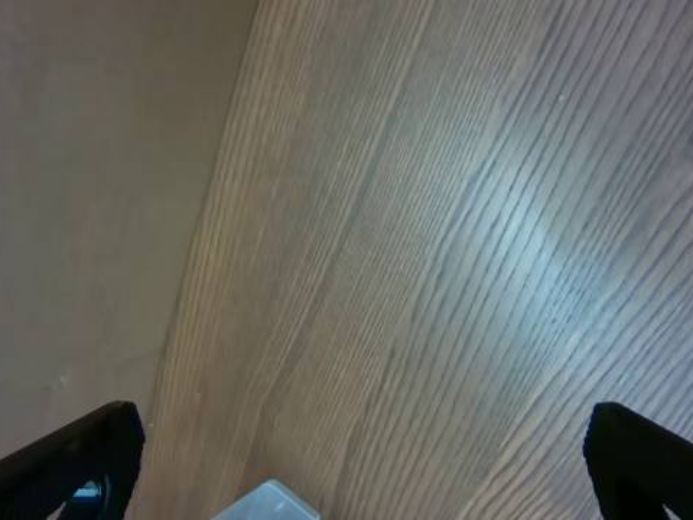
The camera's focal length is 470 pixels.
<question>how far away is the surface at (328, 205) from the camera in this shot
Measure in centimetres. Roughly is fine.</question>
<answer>43</answer>
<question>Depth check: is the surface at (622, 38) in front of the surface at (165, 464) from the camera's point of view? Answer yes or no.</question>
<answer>yes</answer>
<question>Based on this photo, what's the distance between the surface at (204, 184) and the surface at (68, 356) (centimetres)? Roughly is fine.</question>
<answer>21</answer>
